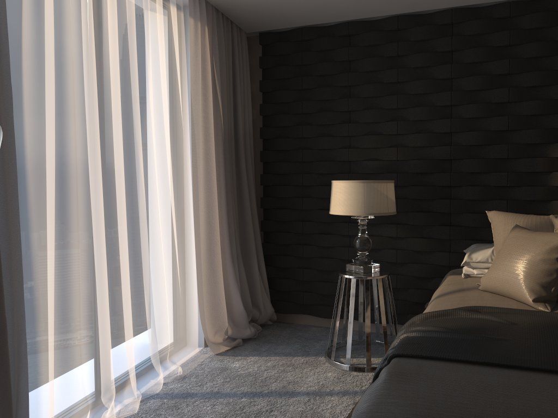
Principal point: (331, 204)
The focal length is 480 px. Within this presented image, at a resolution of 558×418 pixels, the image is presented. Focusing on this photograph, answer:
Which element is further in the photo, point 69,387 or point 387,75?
point 387,75

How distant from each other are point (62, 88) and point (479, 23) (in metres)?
2.72

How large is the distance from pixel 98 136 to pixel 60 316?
0.83 meters

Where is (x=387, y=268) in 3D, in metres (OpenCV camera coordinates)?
(0.44, 0.51, 3.78)

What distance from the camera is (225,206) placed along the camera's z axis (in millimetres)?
3469

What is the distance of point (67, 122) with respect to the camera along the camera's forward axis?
6.90 feet

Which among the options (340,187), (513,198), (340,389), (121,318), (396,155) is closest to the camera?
(121,318)

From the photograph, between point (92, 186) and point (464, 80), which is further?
point (464, 80)

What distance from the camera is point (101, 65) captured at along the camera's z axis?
233cm

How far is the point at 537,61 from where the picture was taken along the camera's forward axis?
3342 millimetres

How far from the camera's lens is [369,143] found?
376cm

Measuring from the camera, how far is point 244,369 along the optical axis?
3134mm

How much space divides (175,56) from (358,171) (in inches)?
62.9

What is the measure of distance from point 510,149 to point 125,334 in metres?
2.73

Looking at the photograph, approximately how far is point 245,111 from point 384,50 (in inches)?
49.3

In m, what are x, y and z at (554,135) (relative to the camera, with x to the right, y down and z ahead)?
(1.54, -0.48, 3.31)

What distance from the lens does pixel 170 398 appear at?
8.92 ft

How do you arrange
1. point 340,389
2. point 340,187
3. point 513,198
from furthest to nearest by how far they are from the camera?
point 513,198
point 340,187
point 340,389

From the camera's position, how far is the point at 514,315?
2120 millimetres

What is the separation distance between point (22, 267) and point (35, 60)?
2.74ft

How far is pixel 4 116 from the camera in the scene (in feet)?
5.67

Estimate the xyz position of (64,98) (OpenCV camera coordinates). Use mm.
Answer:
(-1166, -461, 2092)

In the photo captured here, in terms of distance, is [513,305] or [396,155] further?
[396,155]
